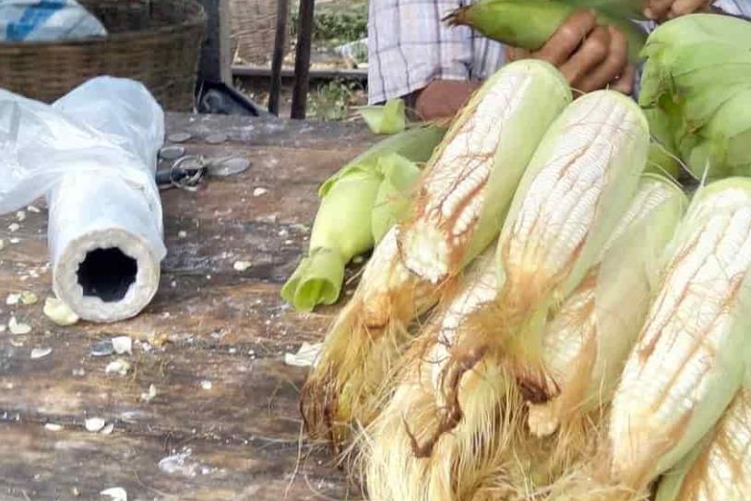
The real-world width of the roll of plastic bag seen at [108, 207] is close to 7.4 centimeters.
The distance separating the corn cob seen at [688, 351] and the roll of plastic bag seen at [108, 207] is roughly 40.0 centimeters.
From the lens, the roll of plastic bag seen at [108, 207] is about 97.9 centimeters away.
